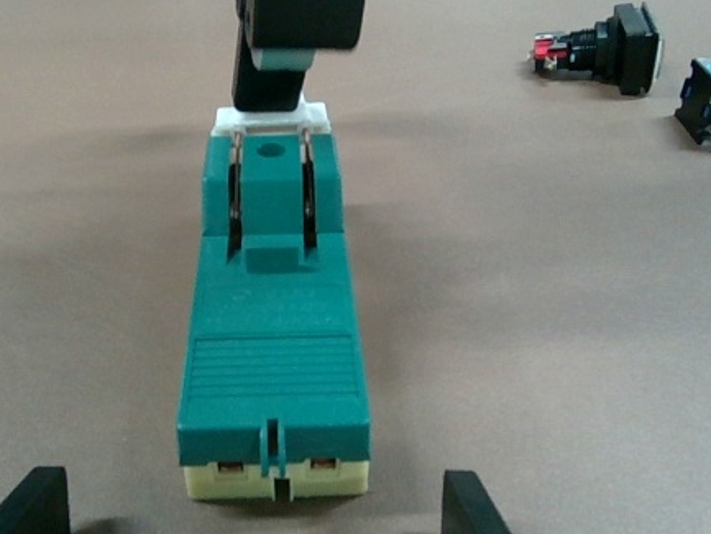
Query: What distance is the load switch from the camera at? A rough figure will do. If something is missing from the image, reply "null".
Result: About 6 in
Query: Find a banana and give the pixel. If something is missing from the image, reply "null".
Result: null
